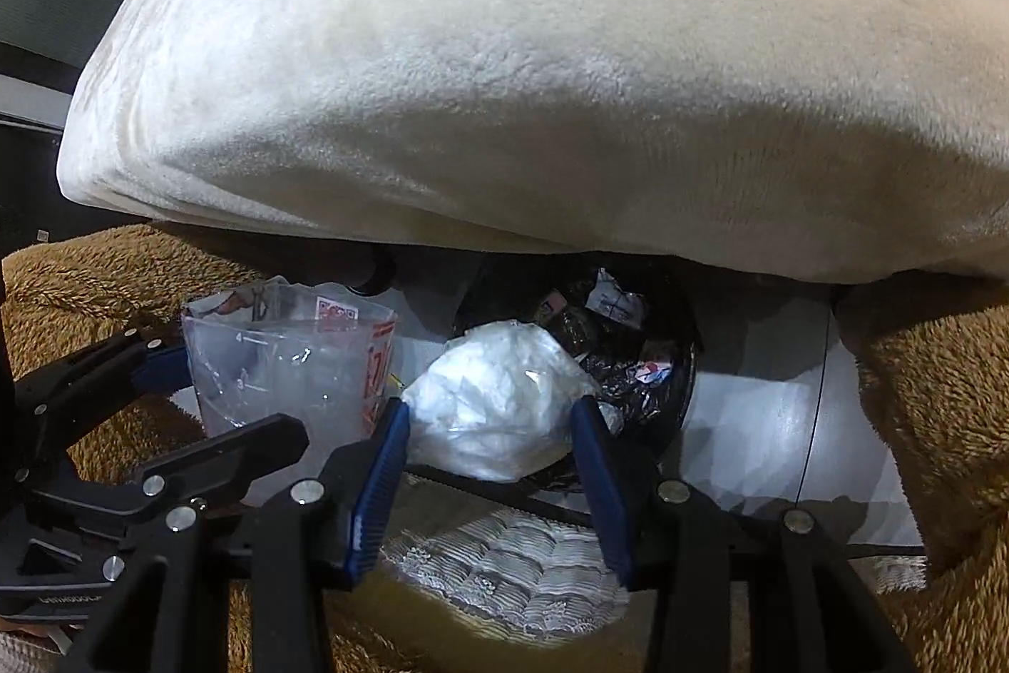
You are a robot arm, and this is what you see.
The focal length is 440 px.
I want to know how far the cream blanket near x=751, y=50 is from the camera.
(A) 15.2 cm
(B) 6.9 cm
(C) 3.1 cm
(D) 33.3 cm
(B) 6.9 cm
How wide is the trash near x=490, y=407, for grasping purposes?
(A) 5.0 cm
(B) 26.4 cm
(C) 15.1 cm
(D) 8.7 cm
(A) 5.0 cm
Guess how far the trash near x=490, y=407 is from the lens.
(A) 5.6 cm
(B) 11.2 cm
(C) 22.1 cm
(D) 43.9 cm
(B) 11.2 cm
